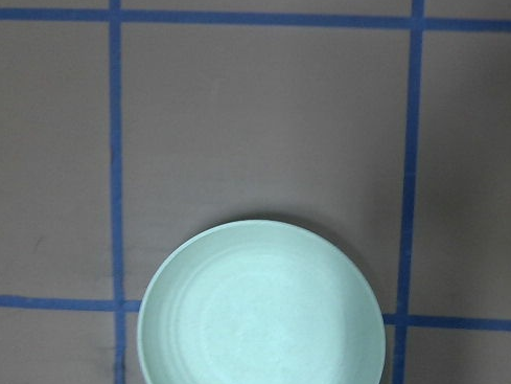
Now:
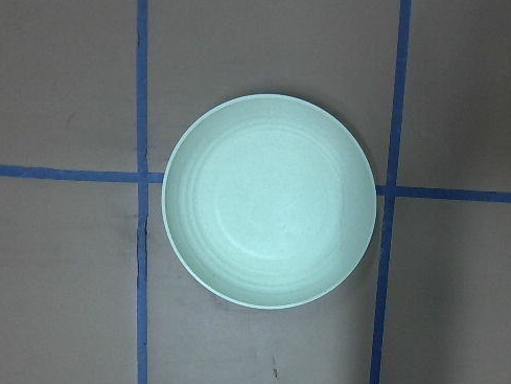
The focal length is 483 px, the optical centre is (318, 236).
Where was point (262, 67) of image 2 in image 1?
[251, 184]
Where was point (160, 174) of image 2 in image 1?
[138, 302]
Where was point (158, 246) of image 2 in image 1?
[137, 381]
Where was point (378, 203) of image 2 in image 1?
[387, 335]
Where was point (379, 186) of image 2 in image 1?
[388, 315]
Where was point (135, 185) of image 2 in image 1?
[111, 314]
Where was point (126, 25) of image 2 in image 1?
[100, 141]
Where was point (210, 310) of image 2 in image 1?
out of view
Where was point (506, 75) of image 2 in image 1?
out of view
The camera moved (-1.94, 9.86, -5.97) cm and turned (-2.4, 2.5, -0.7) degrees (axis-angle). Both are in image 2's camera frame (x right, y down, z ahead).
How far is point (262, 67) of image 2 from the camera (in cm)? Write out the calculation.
Match in image 1: (251, 184)
Lens distortion: small
Corrected for the turn = (251, 184) rotated by (2.4, -2.5, 0.7) degrees = (230, 162)
Disparity in y = 162 − 67 = 95 px
Pixels from centre = 162 − 236 = -74 px
Depth = (focal length × move down − pixels from centre × move ahead) ÷ disparity = (483 × 9.86 − (-74) × (-5.97)) ÷ 95 = (4762.38 − 441.78) ÷ 95 = 4320.6 ÷ 95 = 45.5 cm
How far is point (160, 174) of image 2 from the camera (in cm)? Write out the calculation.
Match in image 1: (138, 302)
Lens distortion: small
Corrected for the turn = (138, 302) rotated by (2.4, -2.5, 0.7) degrees = (114, 280)
Disparity in y = 280 − 174 = 106 px
Pixels from centre = 280 − 236 = 44 px
Depth = (focal length × move down − pixels from centre × move ahead) ÷ disparity = (483 × 9.86 − 44 × (-5.97)) ÷ 106 = (4762.38 − (-262.68)) ÷ 106 = 5025.06 ÷ 106 = 47.4 cm
